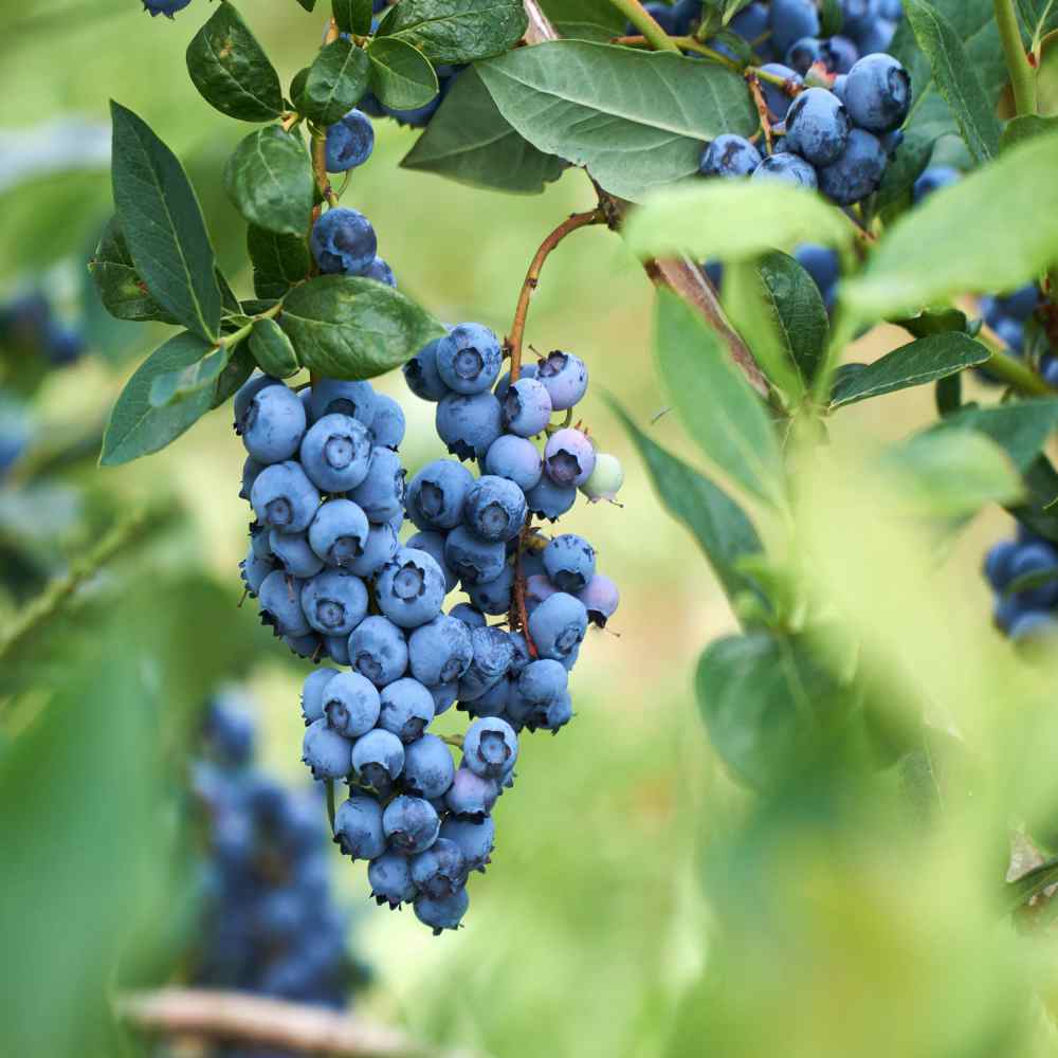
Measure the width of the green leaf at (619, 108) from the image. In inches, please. I'd put it at 1.1 inches.
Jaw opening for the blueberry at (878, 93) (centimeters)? Somewhere near 1.5 centimeters.
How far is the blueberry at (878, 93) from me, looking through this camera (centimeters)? Roughly 42.7 centimeters.
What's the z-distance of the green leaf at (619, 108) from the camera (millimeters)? The camera is 426 millimeters from the green leaf at (619, 108).
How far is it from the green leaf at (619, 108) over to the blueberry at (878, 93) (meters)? 0.051 meters
